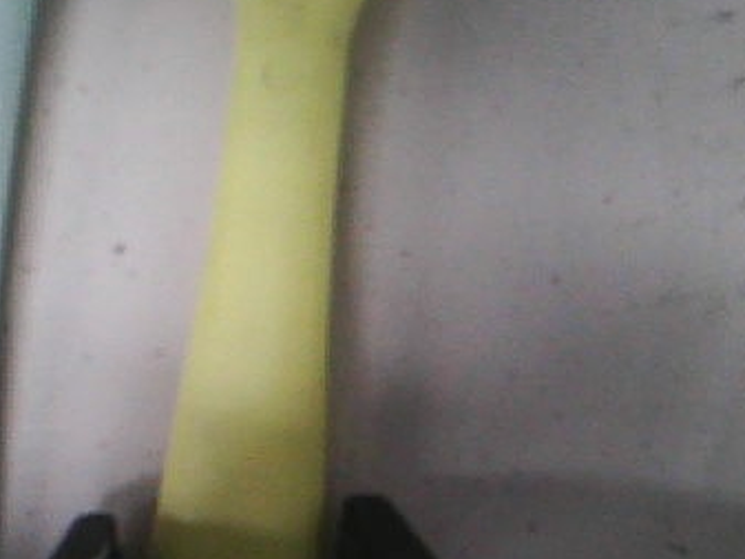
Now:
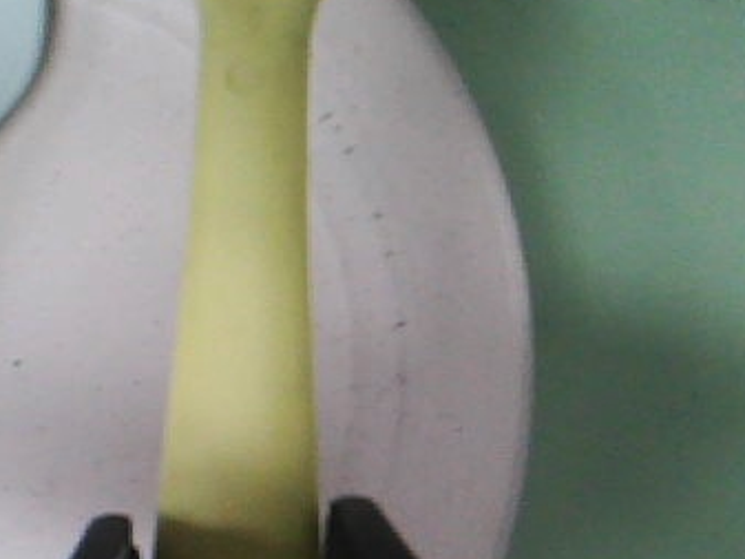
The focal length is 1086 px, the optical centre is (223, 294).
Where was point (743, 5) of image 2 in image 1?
out of view
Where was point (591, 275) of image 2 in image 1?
out of view
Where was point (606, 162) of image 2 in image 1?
out of view
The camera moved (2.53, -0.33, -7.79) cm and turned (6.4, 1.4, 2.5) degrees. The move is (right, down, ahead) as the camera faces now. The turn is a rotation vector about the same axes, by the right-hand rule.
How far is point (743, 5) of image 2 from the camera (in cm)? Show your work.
Same point in image 1: out of view, so can't triangulate
Depth ~ 20.7 cm
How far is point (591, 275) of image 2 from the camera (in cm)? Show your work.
Same point in image 1: out of view, so can't triangulate
Depth ~ 20.5 cm
